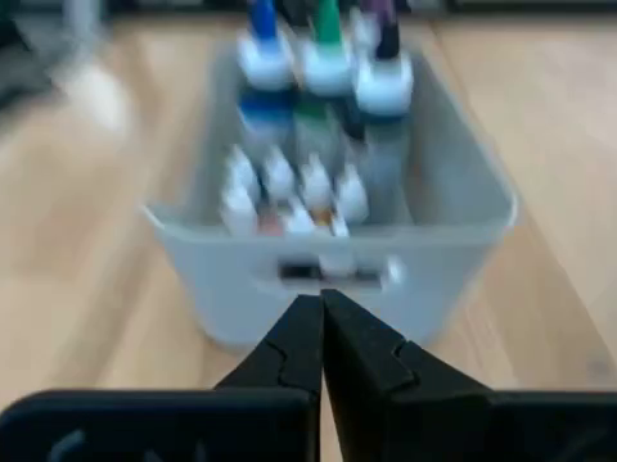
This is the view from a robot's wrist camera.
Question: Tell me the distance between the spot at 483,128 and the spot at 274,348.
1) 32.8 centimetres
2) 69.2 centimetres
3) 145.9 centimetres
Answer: 1

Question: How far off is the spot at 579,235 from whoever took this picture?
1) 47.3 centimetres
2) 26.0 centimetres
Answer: 2

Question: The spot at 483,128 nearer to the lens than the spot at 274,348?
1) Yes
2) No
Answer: 2

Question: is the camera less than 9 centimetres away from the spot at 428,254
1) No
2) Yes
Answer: 1

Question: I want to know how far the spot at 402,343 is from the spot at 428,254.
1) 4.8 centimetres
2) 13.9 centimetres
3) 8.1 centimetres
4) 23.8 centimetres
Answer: 3

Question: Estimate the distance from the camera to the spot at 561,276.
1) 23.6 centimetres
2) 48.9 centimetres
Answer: 1

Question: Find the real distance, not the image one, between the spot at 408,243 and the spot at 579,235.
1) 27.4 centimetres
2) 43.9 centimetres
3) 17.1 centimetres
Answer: 3

